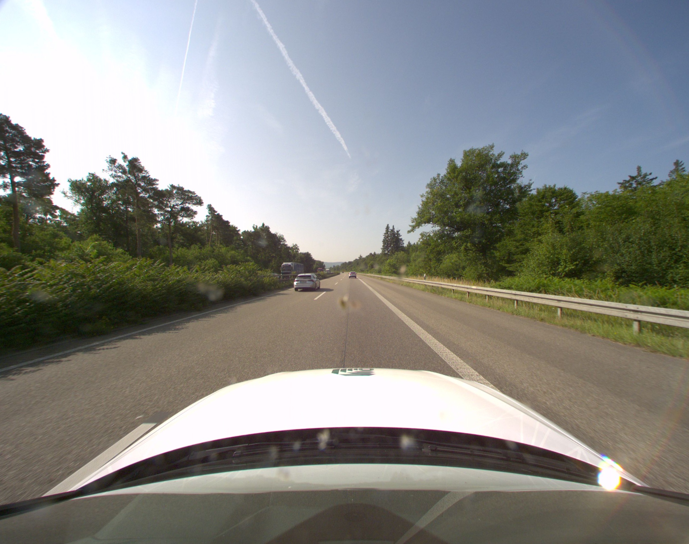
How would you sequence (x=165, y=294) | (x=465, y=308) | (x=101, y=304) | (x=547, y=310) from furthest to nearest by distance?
(x=465, y=308)
(x=165, y=294)
(x=547, y=310)
(x=101, y=304)

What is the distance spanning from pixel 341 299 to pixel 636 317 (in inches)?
441

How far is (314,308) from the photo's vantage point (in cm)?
1102

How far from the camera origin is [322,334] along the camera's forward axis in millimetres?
6434

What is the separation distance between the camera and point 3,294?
5.33 metres

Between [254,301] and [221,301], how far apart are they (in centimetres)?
164

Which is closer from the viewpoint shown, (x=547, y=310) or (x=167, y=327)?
(x=167, y=327)

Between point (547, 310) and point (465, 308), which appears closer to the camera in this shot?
point (547, 310)

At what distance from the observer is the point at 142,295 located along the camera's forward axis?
8079 mm

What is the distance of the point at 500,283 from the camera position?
11982mm

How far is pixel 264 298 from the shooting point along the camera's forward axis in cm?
1609

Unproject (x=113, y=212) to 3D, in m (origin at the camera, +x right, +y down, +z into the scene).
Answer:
(-44.75, -10.90, 48.92)

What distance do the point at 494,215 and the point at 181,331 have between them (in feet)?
105

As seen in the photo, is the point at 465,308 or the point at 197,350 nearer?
the point at 197,350

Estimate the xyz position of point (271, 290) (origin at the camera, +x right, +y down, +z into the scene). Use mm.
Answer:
(-6387, 1602, 20994)

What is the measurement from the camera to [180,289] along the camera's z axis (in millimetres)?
9614

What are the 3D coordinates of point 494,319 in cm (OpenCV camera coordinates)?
(456, 152, 809)

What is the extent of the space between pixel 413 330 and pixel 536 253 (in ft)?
35.2

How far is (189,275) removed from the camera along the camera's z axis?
10.8 meters

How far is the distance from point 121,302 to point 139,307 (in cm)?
77

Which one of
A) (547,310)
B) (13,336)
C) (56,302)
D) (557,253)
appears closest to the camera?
(13,336)

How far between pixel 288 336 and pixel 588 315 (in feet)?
27.7

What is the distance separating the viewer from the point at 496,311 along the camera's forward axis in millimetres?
9710
